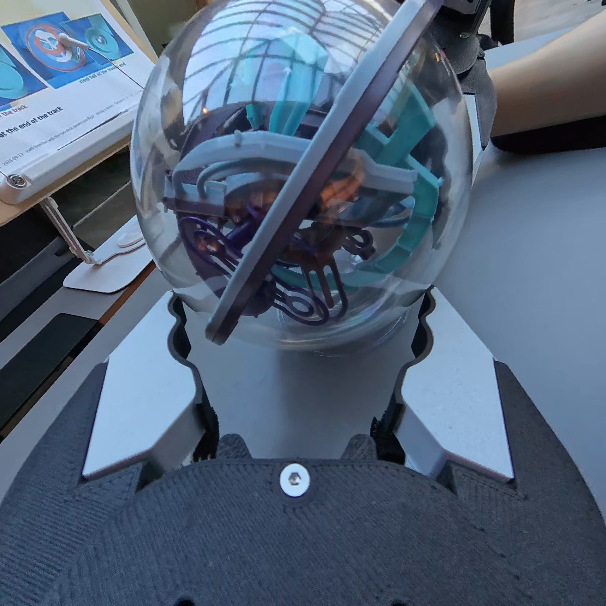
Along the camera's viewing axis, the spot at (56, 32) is 0.27m out.
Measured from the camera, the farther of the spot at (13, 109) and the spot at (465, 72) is the spot at (13, 109).
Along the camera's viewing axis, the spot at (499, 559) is 0.04m out.
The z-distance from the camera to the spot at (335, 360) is 0.18m.
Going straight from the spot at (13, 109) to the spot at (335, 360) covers 0.38m.
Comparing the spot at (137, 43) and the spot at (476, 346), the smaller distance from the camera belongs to the spot at (476, 346).
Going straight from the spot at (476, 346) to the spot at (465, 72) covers 0.18m.
